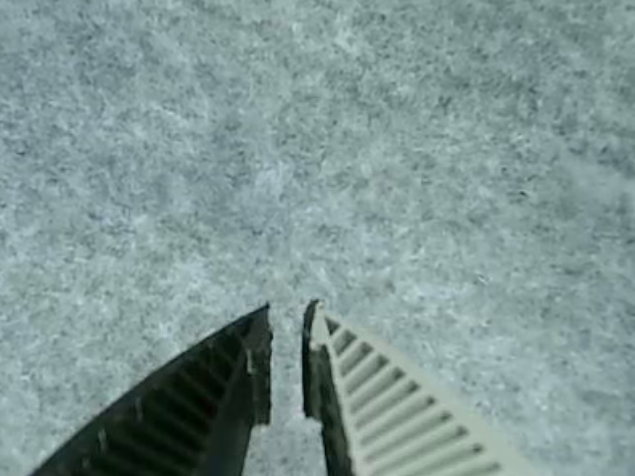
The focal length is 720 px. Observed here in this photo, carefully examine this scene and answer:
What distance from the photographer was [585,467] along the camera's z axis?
15.1cm

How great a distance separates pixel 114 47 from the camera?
143mm

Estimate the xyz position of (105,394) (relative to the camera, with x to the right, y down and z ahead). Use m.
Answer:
(-0.044, 0.033, 0.150)

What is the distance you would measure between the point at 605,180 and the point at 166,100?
0.088 metres

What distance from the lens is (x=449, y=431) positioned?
94 millimetres

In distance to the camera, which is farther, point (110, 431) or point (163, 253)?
point (163, 253)

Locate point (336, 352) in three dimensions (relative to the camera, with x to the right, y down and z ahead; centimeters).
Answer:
(0.3, 1.8, 11.3)

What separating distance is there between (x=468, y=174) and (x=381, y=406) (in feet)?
0.199

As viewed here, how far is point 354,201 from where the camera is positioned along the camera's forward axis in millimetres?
145

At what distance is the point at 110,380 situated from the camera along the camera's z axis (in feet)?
0.492

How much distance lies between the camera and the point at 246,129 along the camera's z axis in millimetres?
144

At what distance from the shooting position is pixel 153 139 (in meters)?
0.145

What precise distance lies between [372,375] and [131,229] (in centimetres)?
6.5

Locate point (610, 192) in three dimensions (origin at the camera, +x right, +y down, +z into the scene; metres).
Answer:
(0.057, -0.009, 0.145)

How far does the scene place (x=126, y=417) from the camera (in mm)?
99

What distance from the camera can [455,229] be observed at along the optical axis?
146 mm

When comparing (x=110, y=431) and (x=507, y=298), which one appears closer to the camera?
(x=110, y=431)

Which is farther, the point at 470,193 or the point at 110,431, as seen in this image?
the point at 470,193

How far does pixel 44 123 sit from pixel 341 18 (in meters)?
0.063

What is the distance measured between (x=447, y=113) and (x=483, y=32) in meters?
0.017
